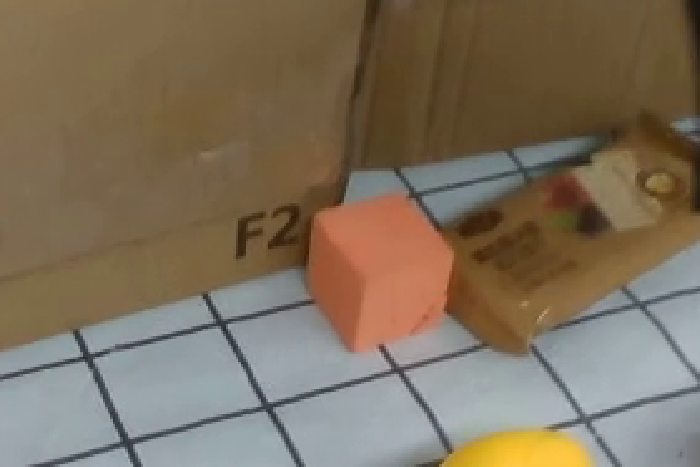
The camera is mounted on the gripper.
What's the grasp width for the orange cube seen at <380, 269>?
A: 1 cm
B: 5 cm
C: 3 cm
B
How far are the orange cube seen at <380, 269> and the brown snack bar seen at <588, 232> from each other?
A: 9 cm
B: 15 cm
A
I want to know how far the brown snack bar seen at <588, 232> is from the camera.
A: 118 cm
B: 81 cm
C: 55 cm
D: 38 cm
C
